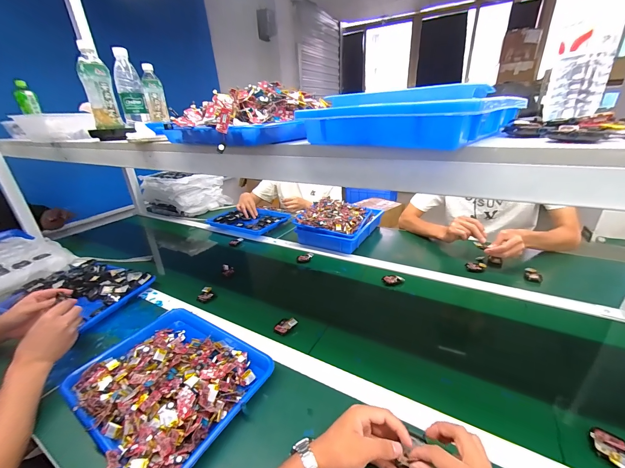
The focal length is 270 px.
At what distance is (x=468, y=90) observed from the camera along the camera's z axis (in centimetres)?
24.7

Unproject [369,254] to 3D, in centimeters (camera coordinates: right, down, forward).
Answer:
(22.5, 8.2, 105.1)

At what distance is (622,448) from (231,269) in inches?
33.20

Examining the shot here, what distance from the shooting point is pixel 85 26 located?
1.023 meters

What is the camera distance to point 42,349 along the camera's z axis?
48.2 cm

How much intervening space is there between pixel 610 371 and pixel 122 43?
80.64 inches

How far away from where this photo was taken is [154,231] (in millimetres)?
1411

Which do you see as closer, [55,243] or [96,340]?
[96,340]

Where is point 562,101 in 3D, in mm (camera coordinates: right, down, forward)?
(412, -218, 442)

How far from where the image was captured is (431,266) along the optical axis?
92.6 centimetres

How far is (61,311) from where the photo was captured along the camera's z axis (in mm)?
529

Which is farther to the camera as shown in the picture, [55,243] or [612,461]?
[55,243]

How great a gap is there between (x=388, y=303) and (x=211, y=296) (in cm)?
95.6

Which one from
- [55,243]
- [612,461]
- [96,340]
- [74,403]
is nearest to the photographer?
[612,461]

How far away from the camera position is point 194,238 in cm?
142.0

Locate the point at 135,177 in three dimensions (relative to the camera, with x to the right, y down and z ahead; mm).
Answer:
(-845, -273, 1282)

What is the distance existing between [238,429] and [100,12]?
5.181 ft

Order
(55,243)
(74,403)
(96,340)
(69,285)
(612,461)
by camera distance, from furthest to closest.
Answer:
(55,243) > (69,285) > (96,340) > (74,403) > (612,461)

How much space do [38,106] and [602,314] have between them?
186.0 centimetres

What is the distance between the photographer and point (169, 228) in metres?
1.413

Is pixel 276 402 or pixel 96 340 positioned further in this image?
pixel 96 340

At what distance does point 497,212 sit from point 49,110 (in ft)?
5.822

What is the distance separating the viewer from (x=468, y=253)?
100.0cm
